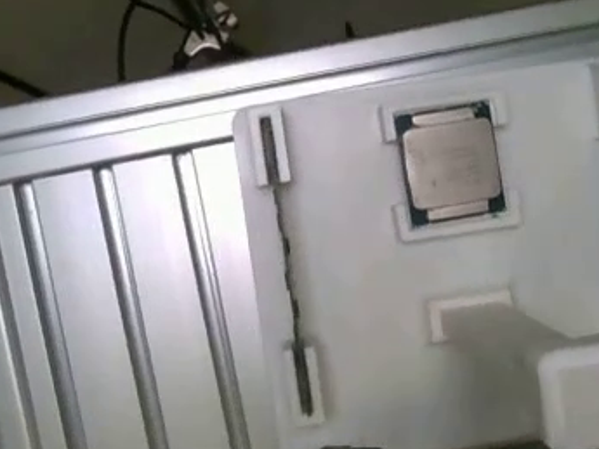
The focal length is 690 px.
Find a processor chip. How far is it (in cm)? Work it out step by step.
Position in the image: (448, 144)
Opposite edges: (441, 109), (459, 217)
Apparent size = √((459 − 441)² + (217 − 109)²) = 109 px
True size ≈ 5.1 cm
Distance from the camera = focal length × true size / apparent size = 690 × 5.1 / 109 = 32.3 cm
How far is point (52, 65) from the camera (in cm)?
116.5
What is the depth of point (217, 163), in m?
0.335
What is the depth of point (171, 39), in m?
1.168
